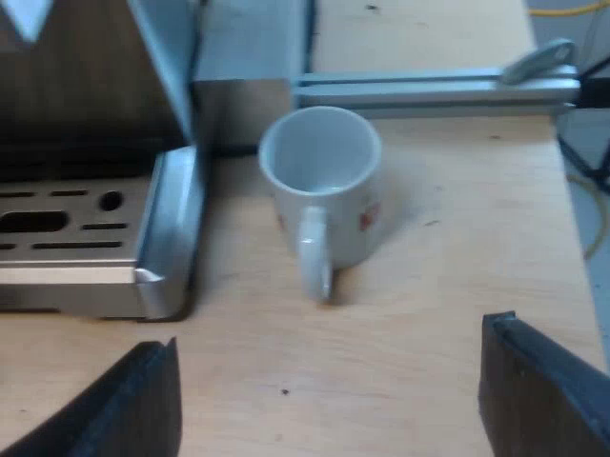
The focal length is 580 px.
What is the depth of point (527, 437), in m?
0.095
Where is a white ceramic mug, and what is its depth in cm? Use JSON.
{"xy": [320, 152], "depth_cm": 43.8}
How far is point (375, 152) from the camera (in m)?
0.383
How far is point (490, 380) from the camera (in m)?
0.109
